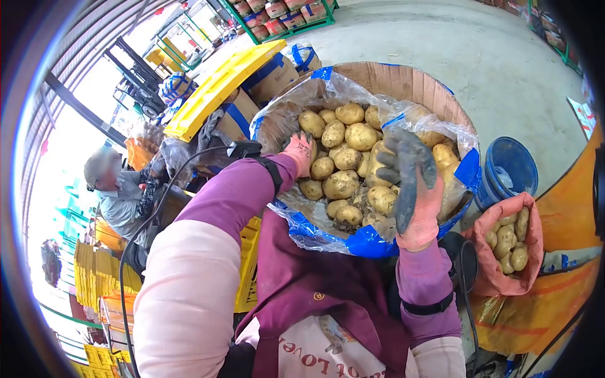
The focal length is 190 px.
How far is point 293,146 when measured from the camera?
0.473 m

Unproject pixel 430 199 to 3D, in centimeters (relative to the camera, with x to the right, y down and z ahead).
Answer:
(13.9, 0.9, 19.8)

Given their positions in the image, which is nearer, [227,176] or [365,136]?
[227,176]

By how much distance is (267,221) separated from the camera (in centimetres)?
48.7

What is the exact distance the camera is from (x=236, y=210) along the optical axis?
0.245 m

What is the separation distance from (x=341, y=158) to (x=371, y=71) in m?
0.239

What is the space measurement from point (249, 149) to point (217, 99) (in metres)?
0.367

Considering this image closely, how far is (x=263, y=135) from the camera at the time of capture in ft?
1.439

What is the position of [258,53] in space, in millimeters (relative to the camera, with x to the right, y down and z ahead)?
(-229, -594, 654)

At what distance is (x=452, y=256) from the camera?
252 mm

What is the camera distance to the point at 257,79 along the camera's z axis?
0.754 metres

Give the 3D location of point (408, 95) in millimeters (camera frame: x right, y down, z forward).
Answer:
(234, -235, 389)

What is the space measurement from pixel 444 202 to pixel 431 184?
2.38 inches

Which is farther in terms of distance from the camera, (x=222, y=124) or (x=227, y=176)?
(x=222, y=124)

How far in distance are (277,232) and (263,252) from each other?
0.235 feet

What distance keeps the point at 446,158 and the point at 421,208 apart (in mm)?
197

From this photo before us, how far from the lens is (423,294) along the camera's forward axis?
207 millimetres

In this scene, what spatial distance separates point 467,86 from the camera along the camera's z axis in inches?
33.07

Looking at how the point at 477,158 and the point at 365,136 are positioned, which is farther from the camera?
the point at 365,136

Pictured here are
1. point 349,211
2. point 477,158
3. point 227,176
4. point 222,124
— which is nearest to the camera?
point 477,158

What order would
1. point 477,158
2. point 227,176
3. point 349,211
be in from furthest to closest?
point 349,211
point 227,176
point 477,158

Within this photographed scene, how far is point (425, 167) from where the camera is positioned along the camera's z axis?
216 mm

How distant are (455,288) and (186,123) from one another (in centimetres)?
87.7
